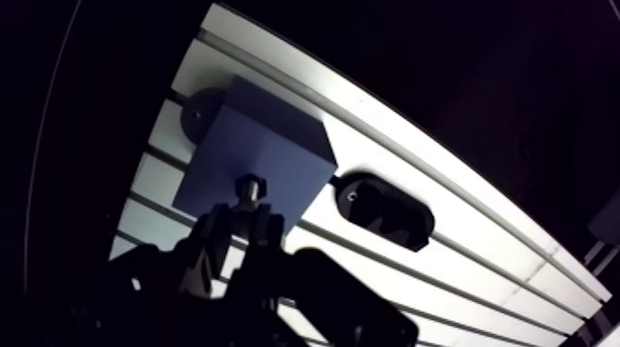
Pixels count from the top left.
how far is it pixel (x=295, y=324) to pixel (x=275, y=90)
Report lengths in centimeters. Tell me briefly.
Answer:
About 26.3 cm apart.
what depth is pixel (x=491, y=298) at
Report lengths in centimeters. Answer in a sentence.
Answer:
I'd estimate 40.3 cm.
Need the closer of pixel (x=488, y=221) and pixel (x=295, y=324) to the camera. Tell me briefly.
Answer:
Closer: pixel (x=488, y=221)
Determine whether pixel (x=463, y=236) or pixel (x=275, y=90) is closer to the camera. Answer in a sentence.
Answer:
Pixel (x=275, y=90) is closer.
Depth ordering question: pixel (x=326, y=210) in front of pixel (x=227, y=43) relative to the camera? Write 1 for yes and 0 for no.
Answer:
0
